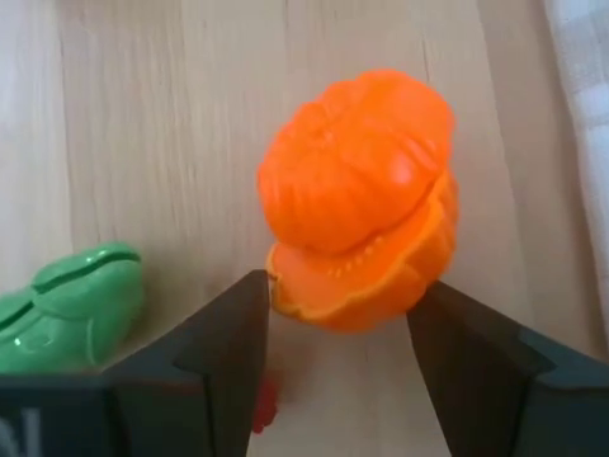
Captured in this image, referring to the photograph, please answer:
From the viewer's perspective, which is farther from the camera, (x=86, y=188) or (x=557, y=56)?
(x=86, y=188)

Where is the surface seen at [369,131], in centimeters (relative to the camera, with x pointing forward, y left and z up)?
(8.5, -1.4, 2.0)

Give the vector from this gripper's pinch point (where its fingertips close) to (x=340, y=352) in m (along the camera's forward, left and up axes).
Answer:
(0.014, -0.001, -0.020)

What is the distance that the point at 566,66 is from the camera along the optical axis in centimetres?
11.5

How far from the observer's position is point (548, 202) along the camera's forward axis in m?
0.12

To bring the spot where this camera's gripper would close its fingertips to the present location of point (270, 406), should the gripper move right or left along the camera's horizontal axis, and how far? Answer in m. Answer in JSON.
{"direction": "left", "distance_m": 0.020}

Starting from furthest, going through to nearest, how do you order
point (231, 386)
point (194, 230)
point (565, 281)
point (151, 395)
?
point (194, 230) → point (565, 281) → point (231, 386) → point (151, 395)

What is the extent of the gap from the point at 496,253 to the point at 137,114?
13.0 cm

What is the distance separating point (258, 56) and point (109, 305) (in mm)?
94

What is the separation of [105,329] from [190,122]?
0.07 m

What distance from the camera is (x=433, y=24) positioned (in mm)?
133

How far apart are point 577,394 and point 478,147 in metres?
0.09

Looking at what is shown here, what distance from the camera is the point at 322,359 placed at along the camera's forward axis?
12.4 cm

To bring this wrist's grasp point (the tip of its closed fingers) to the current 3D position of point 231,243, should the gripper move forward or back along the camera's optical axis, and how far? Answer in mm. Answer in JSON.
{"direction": "forward", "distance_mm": 25}

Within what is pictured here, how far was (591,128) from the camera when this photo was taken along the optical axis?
110 mm

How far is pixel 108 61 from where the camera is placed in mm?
154

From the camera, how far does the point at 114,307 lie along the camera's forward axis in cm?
11.3

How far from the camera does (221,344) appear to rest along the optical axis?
66 mm

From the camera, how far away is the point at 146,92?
5.86 inches

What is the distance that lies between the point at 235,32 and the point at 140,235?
0.08m

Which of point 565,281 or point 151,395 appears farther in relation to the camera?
point 565,281

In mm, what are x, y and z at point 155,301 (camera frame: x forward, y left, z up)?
(136, 50, -24)

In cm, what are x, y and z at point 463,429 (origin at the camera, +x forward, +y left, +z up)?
(7.8, -3.0, -3.8)

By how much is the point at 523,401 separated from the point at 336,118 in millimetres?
64

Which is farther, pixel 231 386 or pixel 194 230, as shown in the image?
pixel 194 230

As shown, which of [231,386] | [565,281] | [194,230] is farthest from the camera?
[194,230]

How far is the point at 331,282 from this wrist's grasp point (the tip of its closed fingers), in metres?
0.02
